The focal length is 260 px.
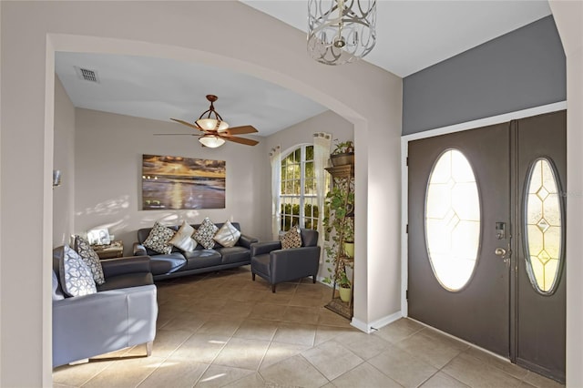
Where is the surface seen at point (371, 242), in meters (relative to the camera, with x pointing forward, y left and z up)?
(2.85, -0.86, -0.53)

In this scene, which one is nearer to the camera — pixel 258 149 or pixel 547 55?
pixel 547 55

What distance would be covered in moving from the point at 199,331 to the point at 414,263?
2469 mm

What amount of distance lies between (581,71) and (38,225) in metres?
2.71

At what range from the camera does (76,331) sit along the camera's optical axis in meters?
2.06

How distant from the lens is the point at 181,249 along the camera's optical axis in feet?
14.9

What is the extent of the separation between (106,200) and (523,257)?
5.59 meters

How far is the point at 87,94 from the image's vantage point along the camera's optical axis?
3.71m

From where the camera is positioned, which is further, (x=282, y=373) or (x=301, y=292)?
(x=301, y=292)

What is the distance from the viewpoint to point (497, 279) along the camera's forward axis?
2.37 m

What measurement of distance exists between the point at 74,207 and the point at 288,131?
386cm

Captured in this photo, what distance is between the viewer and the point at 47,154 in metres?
1.44

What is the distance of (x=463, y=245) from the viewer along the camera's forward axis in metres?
2.62

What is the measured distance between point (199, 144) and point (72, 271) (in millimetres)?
3528

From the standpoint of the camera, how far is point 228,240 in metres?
5.00

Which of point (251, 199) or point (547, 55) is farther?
point (251, 199)

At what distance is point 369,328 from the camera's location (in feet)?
9.18

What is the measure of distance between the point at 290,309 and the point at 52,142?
9.50 ft

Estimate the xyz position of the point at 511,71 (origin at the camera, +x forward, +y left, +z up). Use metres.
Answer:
(2.28, -1.90, 1.06)

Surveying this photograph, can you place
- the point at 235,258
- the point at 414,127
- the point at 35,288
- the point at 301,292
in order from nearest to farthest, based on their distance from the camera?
the point at 35,288 → the point at 414,127 → the point at 301,292 → the point at 235,258

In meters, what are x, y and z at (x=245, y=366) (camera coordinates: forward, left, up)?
(2.23, 0.39, -1.46)

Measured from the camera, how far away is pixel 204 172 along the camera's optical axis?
5.37 meters

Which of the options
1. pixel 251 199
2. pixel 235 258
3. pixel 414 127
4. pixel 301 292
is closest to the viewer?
pixel 414 127
